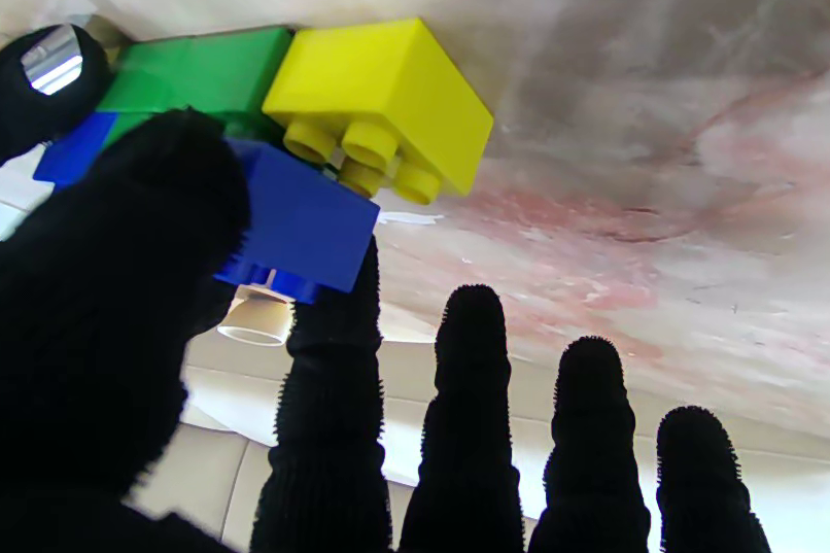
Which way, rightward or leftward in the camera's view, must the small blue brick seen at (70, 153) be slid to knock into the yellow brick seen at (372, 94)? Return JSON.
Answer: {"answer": "rightward"}
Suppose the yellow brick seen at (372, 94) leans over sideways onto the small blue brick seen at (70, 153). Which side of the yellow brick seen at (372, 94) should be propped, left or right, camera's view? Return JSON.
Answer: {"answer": "left"}
